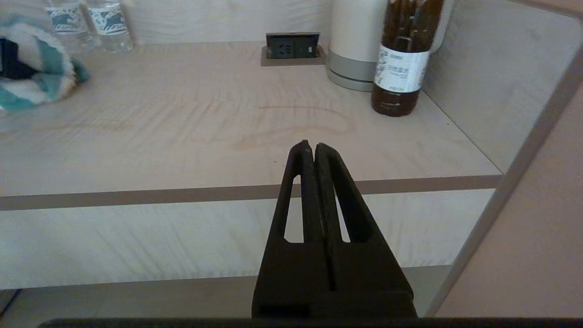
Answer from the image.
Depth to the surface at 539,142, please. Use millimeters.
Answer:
From the viewpoint of this photo, the surface at 539,142 is 277mm away.
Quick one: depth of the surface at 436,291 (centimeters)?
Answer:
The camera sees the surface at 436,291 at a depth of 48.5cm.
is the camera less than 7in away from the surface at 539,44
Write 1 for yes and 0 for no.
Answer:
0
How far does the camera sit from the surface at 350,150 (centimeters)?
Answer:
Seen from the camera, the surface at 350,150 lies at a depth of 34.4cm.
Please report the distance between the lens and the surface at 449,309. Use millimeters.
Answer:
The surface at 449,309 has a depth from the camera of 456mm.
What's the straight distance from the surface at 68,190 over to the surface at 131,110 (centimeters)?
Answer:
The real-world distance between the surface at 68,190 and the surface at 131,110 is approximately 16.8cm.
